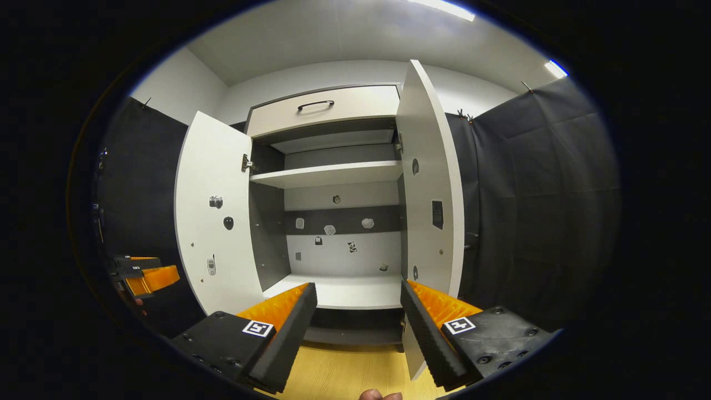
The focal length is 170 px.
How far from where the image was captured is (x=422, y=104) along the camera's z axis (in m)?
0.178

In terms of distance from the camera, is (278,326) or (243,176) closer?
(278,326)

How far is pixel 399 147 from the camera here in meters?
0.406

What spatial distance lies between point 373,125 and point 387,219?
410 mm

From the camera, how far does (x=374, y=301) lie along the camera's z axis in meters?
0.450

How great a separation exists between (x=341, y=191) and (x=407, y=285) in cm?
57.8

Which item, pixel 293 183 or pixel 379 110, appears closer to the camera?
pixel 379 110

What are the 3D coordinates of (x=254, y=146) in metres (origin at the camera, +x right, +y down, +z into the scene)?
(-0.333, -0.247, 0.427)

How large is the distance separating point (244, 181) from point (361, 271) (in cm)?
60.6

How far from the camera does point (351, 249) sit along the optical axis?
2.257 ft

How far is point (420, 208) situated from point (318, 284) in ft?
1.650

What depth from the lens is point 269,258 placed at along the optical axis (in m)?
0.538

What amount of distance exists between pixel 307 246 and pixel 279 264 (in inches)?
6.09

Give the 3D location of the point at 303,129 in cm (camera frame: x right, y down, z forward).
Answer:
(-15.5, -28.2, 41.7)

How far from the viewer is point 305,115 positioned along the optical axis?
0.379 m

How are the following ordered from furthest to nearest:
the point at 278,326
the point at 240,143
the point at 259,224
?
the point at 259,224 > the point at 240,143 > the point at 278,326

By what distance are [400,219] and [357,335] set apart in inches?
22.29

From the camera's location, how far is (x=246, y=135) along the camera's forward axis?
367 millimetres

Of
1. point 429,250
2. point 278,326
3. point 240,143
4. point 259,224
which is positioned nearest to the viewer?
point 278,326

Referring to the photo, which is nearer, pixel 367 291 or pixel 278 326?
pixel 278 326

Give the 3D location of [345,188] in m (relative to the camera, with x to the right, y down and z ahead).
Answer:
(-0.041, -0.113, 0.671)

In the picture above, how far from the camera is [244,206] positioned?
1.354 ft

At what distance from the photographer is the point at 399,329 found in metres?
0.467
